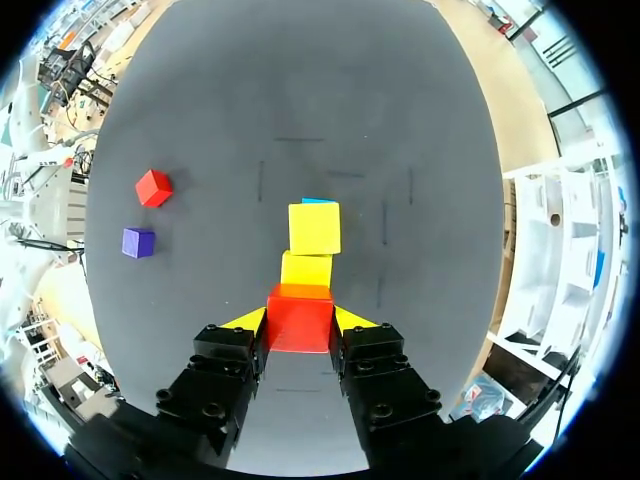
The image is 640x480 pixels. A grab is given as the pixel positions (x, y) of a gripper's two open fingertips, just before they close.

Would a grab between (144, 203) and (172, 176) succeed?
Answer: Yes

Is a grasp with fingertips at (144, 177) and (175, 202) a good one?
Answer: Yes

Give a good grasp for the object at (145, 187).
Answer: [[151, 212], [168, 167]]

